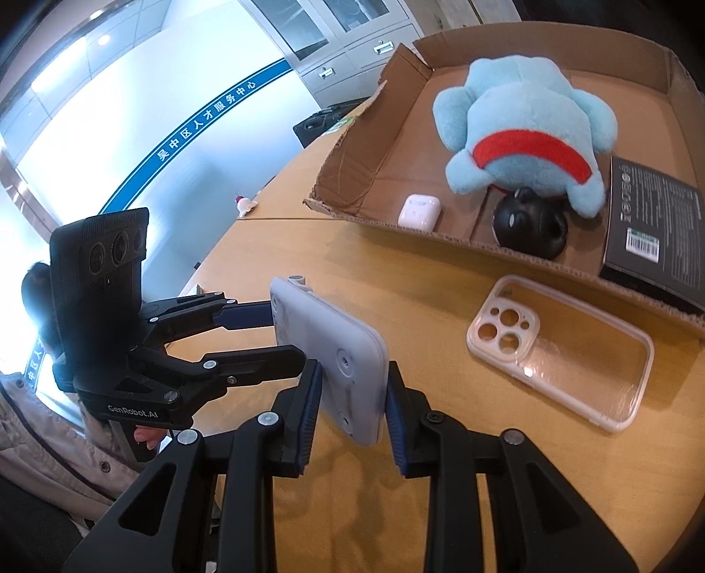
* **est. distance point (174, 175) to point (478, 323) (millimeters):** 1434
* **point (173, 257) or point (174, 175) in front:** point (174, 175)
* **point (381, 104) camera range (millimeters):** 335
